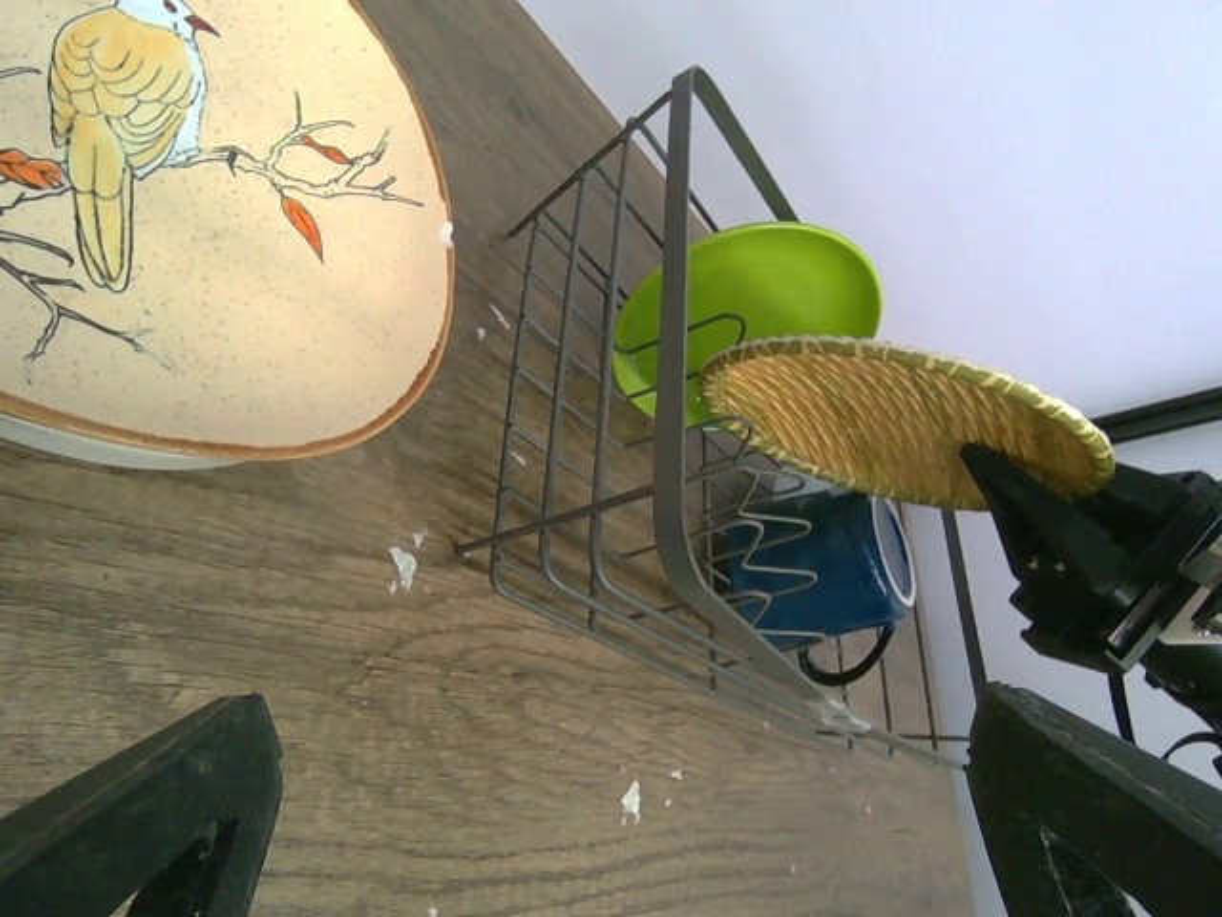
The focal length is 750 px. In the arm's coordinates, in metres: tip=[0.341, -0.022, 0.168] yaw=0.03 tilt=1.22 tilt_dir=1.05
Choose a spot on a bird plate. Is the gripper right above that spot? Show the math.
Bird plate: at (226, 258)
Going straight down, the gripper lands at: (83, 798)
Error right in the image ≈ -0.016 m (measured parallel to the ground, though from here the point appears right of the landing spot)
Error up in the image ≈ 0.143 m
Image right, in the arm's axes = (cos(yaw), sin(yaw)) = (cos(0.03), sin(0.03)) = (1.000, 0.030)
Image up, in the arm's axes = (-sin(yaw), cos(yaw)) = (-0.030, 1.000)
Move = error right × image right + error up × image up = -0.016 × (1.000, 0.030) + 0.143 × (-0.030, 1.000) = (-0.020, 0.143) m
Target = tip + move = (0.341, -0.022) + (-0.020, 0.143) = (0.321, 0.121) m
Length of the move = √((-0.020)² + 0.143²) = 0.144 m
Lined up (within 0.02 m)? 0.144 ≥ 0.02, so no
